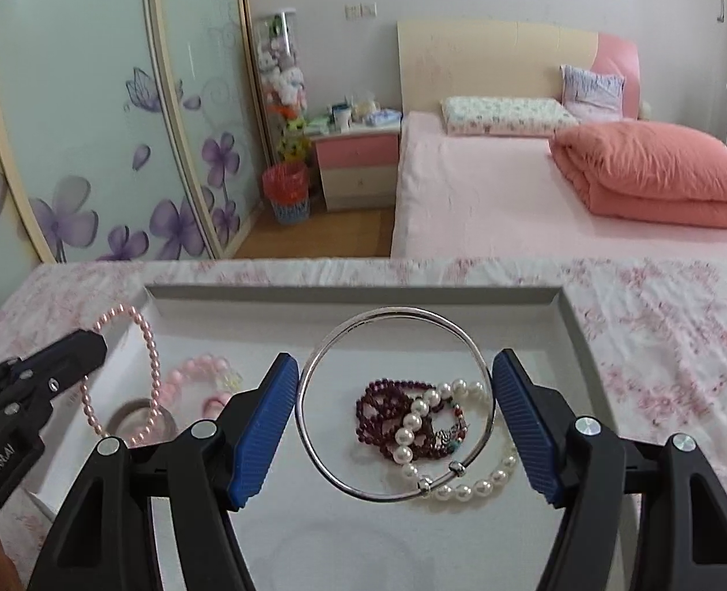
Question: Range to the spot at pixel (315, 238) (m)? Digits only.
Answer: 1.79

Question: Determine the distance from the spot at pixel (315, 238) to the spot at pixel (210, 491). [m] Digits only.
Answer: 1.77

Question: From where the camera is, is the spot at pixel (215, 38) the more distant one compared to the spot at pixel (530, 252)?
Answer: Yes

Question: Check whether the distance from the camera to the spot at pixel (210, 491) is below 0.1 meters.
Answer: Yes

Question: Please report the distance between the lens and the spot at pixel (277, 107). [m] Digits only.
Answer: 1.76

Question: Say the depth of the spot at pixel (432, 120). [m] Digits only.
Answer: 1.67

Question: Range to the spot at pixel (346, 104) (m)? Digits only.
Answer: 1.80

